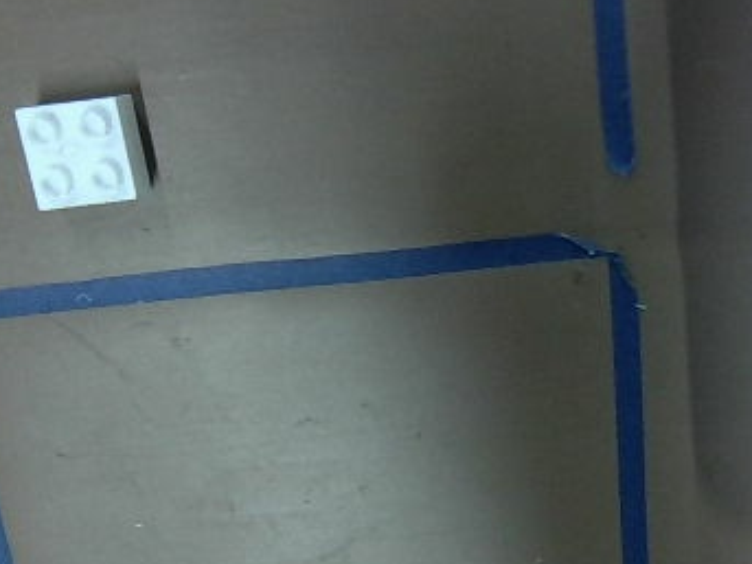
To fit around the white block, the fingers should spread 1.4 in.
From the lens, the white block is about 12.6 in away.
